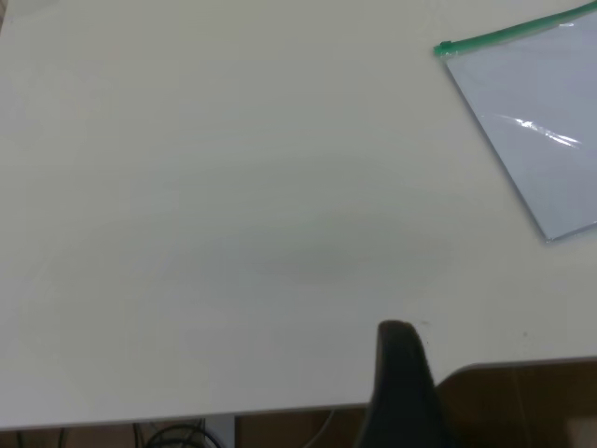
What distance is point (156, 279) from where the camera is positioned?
495mm

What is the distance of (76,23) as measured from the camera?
2.042ft

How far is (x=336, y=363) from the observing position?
0.460 meters

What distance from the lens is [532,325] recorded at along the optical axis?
0.469 m

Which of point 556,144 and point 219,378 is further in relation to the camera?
point 556,144

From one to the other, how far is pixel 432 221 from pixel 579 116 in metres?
0.183

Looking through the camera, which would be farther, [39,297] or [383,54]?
[383,54]

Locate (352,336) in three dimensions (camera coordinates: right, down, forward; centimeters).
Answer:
(3.9, 8.7, 46.9)

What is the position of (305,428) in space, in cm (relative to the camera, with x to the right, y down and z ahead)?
(0.1, 42.2, 122.2)

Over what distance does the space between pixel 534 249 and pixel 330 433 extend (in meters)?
0.845

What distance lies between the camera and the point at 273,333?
47.2 cm

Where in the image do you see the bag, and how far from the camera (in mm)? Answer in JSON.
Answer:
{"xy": [536, 130], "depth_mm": 546}

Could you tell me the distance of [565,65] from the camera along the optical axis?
1.889 ft

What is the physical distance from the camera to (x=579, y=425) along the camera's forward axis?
3.993 ft

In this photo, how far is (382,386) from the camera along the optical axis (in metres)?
0.098

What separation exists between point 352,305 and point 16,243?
30.2 centimetres

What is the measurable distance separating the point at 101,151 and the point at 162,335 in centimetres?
19.7

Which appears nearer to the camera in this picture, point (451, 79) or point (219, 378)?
point (219, 378)
